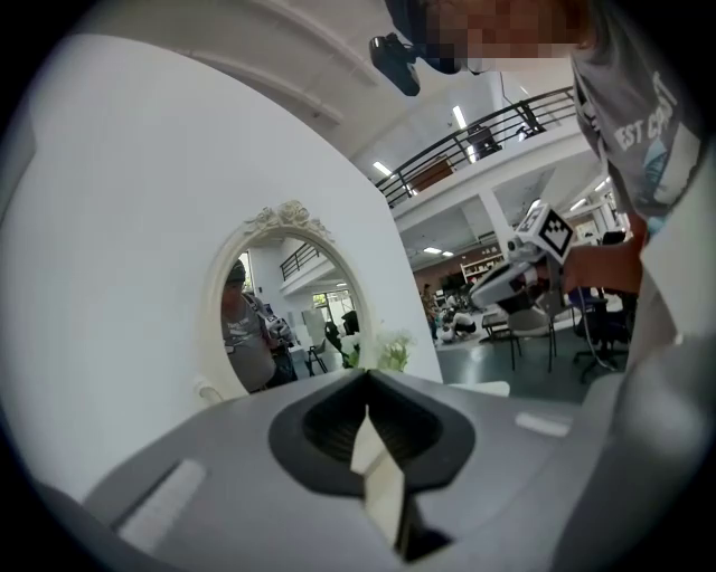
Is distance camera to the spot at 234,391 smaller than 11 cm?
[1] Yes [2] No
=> [2] No
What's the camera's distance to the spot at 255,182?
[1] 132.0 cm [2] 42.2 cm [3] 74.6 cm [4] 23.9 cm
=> [2] 42.2 cm
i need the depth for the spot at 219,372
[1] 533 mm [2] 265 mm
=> [2] 265 mm
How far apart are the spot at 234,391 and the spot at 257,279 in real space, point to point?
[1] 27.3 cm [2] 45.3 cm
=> [1] 27.3 cm
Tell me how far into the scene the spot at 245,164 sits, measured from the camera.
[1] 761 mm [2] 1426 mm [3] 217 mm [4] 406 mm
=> [4] 406 mm
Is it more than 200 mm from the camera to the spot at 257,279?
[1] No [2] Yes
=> [2] Yes
